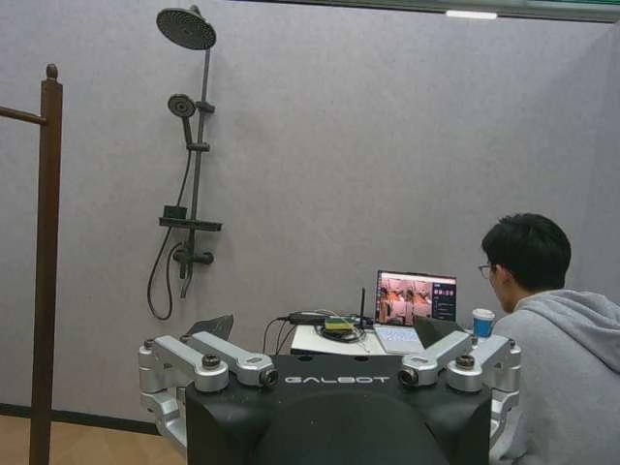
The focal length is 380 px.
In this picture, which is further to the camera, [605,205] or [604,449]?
[605,205]

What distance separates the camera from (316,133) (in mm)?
1804

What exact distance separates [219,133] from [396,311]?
116.9cm

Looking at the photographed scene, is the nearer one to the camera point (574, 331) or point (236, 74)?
point (574, 331)

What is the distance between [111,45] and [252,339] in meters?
1.61

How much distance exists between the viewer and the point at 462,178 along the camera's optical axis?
1.76 metres

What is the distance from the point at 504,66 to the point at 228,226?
148.0cm

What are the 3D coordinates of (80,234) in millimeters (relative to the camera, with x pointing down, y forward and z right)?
(-2, 1925, -1146)

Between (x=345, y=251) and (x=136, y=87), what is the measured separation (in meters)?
1.30

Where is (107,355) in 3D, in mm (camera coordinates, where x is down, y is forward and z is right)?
(621, 1955, -1029)

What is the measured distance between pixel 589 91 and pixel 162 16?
1.84m

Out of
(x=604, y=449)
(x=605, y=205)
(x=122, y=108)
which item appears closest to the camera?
(x=604, y=449)

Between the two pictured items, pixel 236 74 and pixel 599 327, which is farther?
pixel 236 74

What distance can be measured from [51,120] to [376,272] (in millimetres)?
1389

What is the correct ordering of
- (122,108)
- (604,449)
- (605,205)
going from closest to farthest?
(604,449) → (605,205) → (122,108)

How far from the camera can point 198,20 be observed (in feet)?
4.62

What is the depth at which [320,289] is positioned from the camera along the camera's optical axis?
6.061 feet

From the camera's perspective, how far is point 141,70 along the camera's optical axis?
6.075 ft

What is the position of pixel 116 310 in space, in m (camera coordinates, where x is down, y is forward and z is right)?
(0.385, 1.935, -0.967)

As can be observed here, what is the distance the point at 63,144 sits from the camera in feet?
6.25

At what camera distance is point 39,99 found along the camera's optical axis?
1887 millimetres

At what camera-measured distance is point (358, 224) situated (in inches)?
71.41

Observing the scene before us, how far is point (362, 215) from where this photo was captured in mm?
1810
